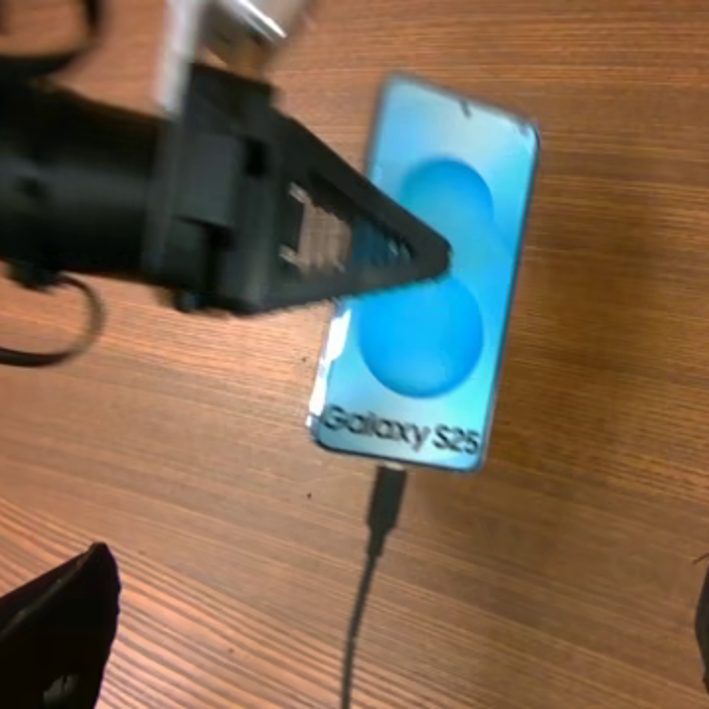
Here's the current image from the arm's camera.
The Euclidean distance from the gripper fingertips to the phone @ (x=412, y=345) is 15.6 centimeters.
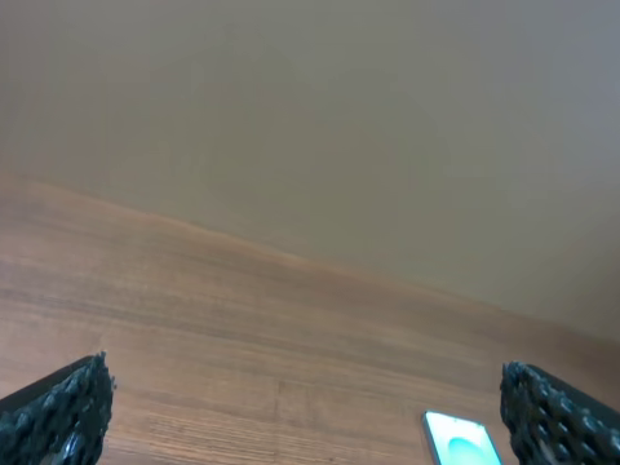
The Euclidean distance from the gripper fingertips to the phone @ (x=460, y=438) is 37.7 centimeters.
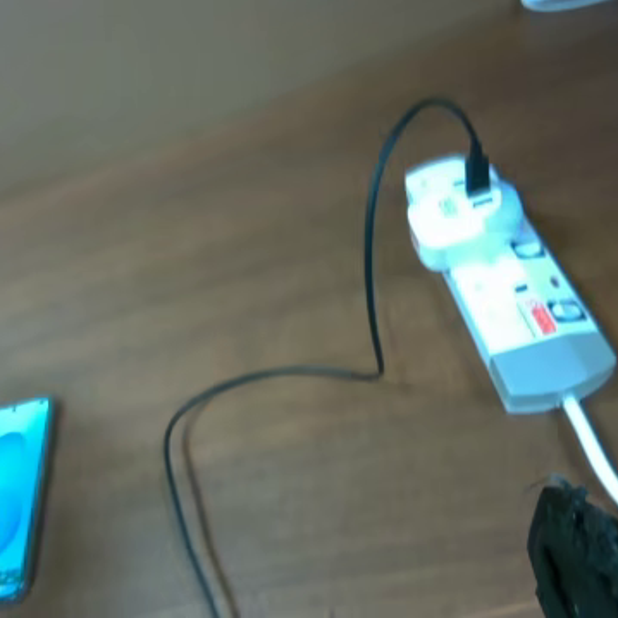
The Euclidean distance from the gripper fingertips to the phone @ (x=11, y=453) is 38.1 centimeters.
